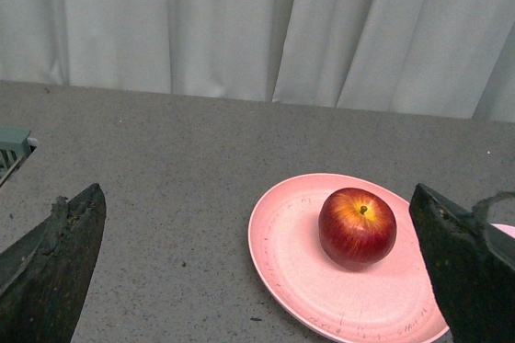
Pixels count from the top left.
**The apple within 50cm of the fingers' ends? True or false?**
True

